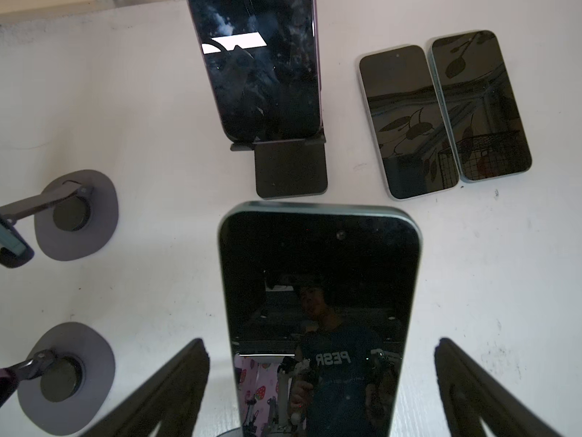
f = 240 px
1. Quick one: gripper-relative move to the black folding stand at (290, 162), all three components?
29 millimeters to the left, 18 millimeters up, 176 millimeters forward
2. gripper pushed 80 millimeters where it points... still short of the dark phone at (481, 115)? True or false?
True
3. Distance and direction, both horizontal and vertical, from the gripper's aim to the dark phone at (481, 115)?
164 millimeters to the right, 57 millimeters up
